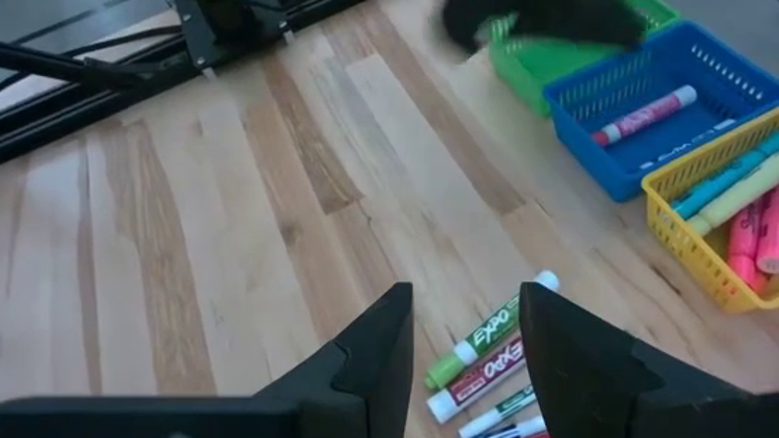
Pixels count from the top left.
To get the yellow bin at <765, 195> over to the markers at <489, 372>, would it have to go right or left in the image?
Left

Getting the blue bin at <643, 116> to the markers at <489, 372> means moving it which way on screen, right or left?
Left

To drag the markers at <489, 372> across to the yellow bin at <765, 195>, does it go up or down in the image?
Up

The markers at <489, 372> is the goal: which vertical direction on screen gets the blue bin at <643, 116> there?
Down

